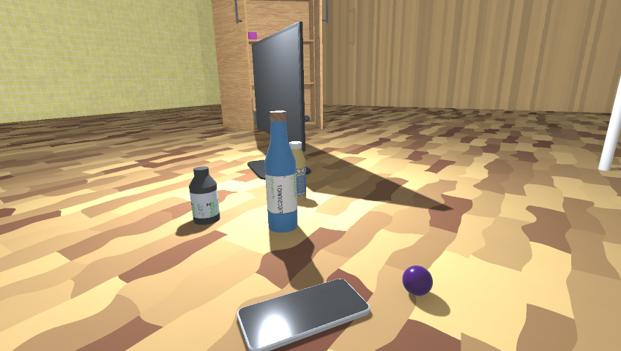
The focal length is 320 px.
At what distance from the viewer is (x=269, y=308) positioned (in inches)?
16.08

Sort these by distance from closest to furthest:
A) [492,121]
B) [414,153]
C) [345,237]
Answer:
[345,237], [414,153], [492,121]

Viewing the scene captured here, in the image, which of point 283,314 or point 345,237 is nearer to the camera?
point 283,314

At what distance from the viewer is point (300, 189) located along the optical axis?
777mm

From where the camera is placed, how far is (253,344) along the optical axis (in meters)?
0.35

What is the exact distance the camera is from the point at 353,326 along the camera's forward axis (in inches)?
15.22

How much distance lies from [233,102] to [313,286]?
1.70 meters

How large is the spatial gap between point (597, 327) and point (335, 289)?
1.023 feet

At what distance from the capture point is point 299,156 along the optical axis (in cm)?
75.8

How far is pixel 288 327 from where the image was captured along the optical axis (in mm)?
375

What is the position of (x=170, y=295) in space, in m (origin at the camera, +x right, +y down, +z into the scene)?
(-0.195, 0.168, 0.450)

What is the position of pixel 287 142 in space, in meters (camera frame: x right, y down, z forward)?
(-0.043, -0.061, 0.602)

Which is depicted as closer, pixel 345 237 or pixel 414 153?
pixel 345 237

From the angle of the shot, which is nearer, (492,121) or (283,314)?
(283,314)

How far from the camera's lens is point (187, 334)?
37.9 cm

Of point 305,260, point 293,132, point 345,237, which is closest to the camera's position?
point 305,260

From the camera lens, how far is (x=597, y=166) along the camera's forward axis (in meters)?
1.04

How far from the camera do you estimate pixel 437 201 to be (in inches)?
30.45

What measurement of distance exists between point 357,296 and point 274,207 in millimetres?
251

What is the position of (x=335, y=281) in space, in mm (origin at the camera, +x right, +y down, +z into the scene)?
(36, 152, 459)

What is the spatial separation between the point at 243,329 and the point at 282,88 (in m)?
0.70

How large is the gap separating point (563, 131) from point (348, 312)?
1.87m

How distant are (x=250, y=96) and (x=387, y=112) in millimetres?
1397
